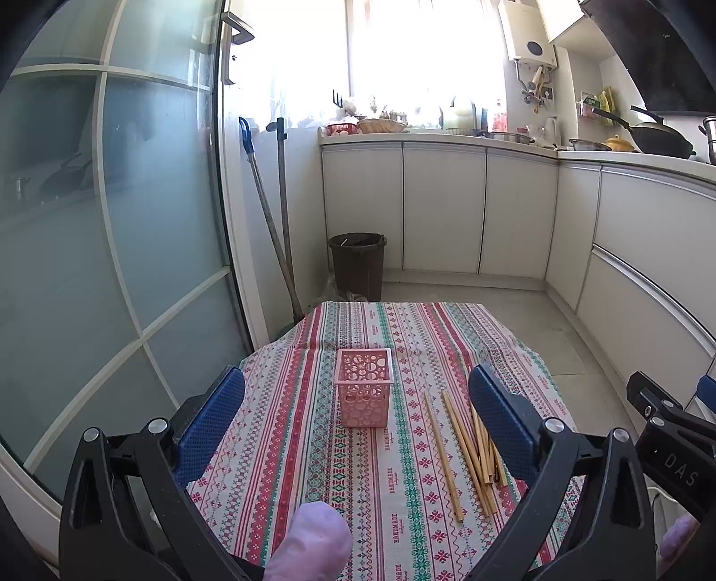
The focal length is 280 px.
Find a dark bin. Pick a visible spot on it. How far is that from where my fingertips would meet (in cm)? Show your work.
Where the fingertips would meet: at (357, 364), depth ~ 13.1 cm
Dark bin: at (356, 250), depth ~ 111.8 cm
Ahead = object depth - fingertip depth = 111.8 - 13.1 = 98.7 cm
Right of the fingertips ~ -0.4 cm
Down from the fingertips ~ -20.3 cm
Distance = sqrt(ahead**2 + right**2 + down**2) = sqrt(98.7**2 + (-0.4)**2 + (-20.3)**2) = 100.8 cm
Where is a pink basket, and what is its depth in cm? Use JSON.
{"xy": [364, 372], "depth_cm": 41.5}
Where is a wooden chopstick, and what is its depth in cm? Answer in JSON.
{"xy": [436, 432], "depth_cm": 36.0}
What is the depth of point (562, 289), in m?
1.059
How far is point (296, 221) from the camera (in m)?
1.047
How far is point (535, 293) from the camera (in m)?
1.282
